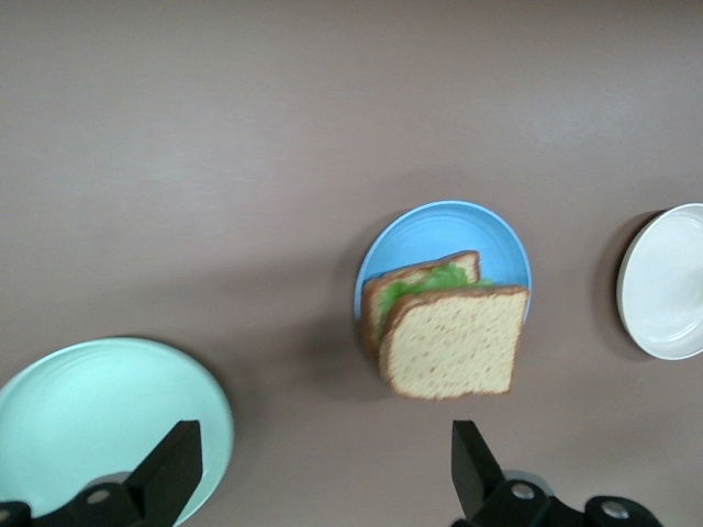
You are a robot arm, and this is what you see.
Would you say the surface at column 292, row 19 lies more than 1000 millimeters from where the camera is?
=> no
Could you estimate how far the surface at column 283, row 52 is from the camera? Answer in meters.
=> 0.393 meters
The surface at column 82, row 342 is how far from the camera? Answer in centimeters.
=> 38.4 centimeters
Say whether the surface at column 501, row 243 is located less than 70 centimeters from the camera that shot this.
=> yes
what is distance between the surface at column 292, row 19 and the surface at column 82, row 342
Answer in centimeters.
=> 35.3 centimeters
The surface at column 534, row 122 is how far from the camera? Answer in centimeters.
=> 46.9 centimeters
